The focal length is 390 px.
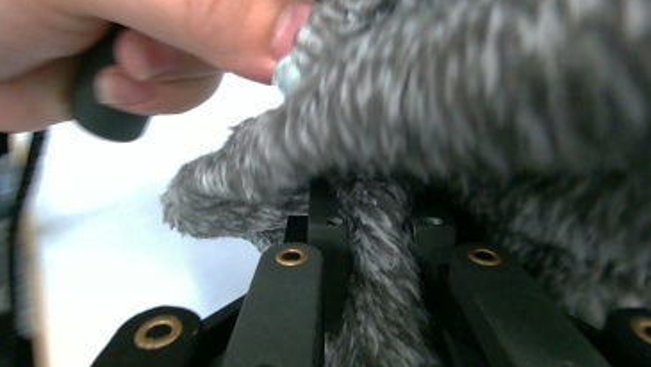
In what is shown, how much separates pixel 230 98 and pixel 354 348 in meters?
0.233

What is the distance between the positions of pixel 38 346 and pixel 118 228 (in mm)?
72

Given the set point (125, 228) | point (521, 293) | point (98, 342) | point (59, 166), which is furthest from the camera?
point (59, 166)

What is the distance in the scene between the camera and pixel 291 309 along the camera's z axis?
59 mm

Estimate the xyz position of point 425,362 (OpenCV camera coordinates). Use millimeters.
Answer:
(18, 33, 71)

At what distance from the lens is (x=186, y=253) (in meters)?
0.223

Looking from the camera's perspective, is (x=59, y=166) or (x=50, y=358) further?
(x=59, y=166)

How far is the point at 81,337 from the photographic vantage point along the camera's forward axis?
211mm

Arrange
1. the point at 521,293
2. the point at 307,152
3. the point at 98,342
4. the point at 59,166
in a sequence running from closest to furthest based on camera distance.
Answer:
the point at 521,293, the point at 307,152, the point at 98,342, the point at 59,166

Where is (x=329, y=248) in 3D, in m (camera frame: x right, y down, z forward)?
(0.001, 0.013, 0.079)

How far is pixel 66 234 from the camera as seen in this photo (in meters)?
0.247

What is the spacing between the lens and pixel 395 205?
0.082m

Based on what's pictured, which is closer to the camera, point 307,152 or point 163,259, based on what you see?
point 307,152

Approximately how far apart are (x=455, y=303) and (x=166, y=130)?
9.92 inches

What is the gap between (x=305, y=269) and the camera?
6.8cm

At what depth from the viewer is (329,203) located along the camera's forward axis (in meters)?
0.085

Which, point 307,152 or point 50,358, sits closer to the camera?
point 307,152

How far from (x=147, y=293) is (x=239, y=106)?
133 millimetres

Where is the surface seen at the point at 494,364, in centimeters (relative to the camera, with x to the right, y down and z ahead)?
(2.3, 2.5, 5.3)

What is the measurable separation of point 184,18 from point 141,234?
0.636ft

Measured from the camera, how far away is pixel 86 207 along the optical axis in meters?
0.255

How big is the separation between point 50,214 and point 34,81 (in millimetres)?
192

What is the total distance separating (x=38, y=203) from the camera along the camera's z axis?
0.869 feet
